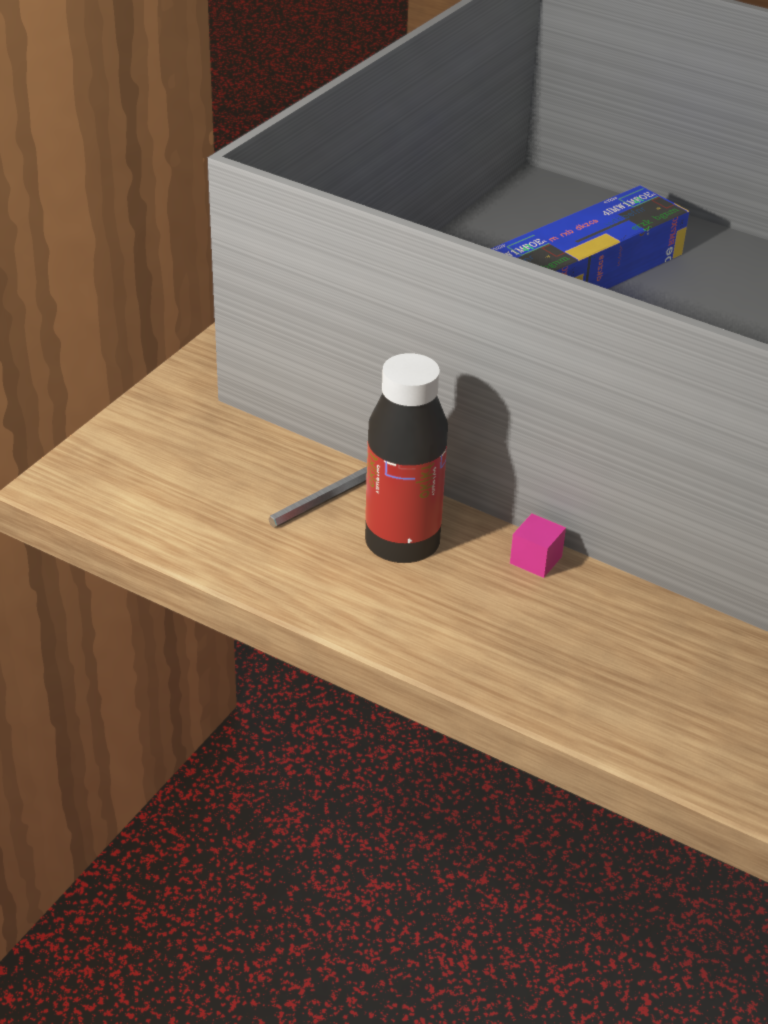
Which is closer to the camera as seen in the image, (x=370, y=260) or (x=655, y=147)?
(x=370, y=260)

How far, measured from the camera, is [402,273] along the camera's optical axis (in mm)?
876

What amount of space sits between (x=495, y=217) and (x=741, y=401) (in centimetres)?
45.0

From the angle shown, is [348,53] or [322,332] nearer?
[322,332]

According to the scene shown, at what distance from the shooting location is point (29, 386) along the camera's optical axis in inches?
57.18

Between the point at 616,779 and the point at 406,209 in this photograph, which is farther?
the point at 406,209

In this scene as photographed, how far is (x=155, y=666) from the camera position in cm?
185.2

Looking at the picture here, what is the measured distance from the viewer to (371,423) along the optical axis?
0.862 meters

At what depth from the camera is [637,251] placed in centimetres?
113.0

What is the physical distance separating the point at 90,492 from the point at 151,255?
653 mm

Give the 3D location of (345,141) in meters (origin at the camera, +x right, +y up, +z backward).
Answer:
(-0.025, 0.237, -1.023)

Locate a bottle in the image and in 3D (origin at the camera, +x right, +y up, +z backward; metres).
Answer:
(406,462), at (0.012, 0.027, -0.857)

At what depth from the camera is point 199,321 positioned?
1.669 metres

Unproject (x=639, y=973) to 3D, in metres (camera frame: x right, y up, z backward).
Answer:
(0.286, -0.517, -1.791)

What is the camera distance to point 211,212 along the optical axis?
0.932 m

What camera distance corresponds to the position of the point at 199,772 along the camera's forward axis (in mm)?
1997

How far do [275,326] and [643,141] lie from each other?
1.309 feet

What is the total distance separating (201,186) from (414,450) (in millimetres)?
810
